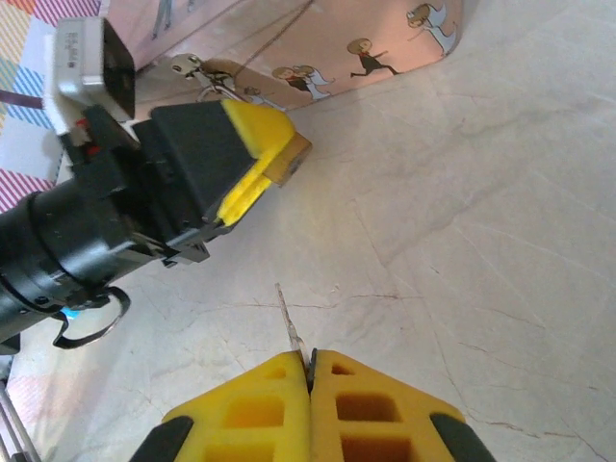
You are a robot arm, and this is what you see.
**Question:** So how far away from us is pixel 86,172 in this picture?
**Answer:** Approx. 151 mm.

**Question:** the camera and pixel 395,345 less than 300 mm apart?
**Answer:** Yes.

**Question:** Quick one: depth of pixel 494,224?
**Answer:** Approx. 158 mm.

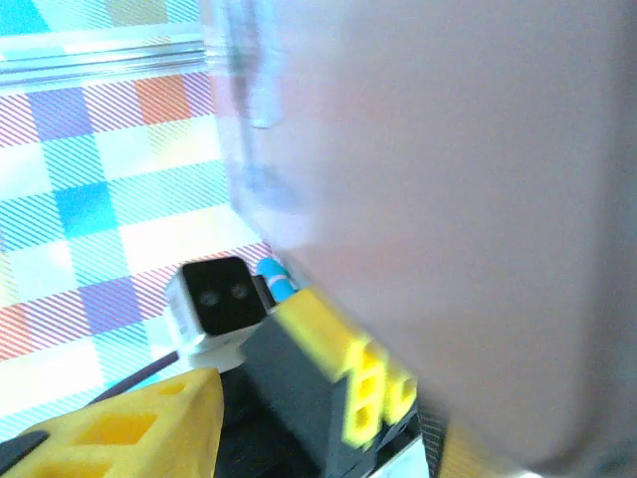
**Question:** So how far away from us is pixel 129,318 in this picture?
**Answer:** Approx. 706 mm.

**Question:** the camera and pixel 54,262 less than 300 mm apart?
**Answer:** No.

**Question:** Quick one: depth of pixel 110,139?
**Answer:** Approx. 712 mm.

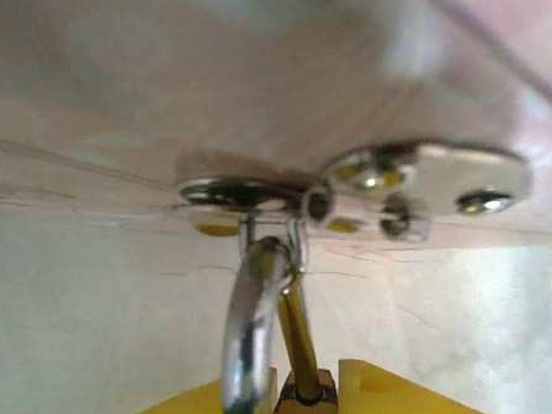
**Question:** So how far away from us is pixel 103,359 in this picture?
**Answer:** Approx. 93 mm.

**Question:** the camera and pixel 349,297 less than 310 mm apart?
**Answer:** Yes.

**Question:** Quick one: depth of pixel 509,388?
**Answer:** Approx. 219 mm.

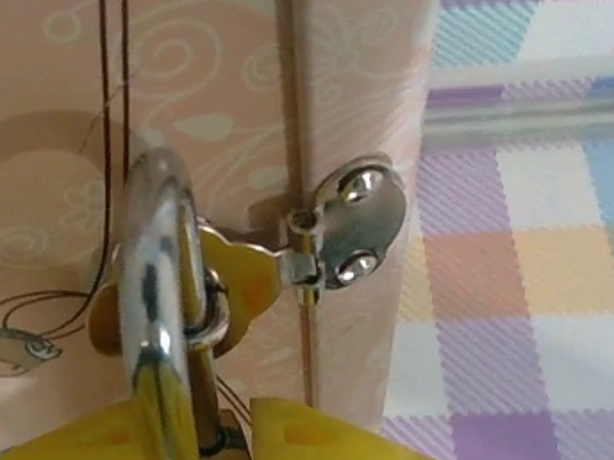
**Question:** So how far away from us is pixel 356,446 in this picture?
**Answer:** Approx. 79 mm.

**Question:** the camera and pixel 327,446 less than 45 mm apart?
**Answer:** No.

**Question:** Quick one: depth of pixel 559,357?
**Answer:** Approx. 695 mm.

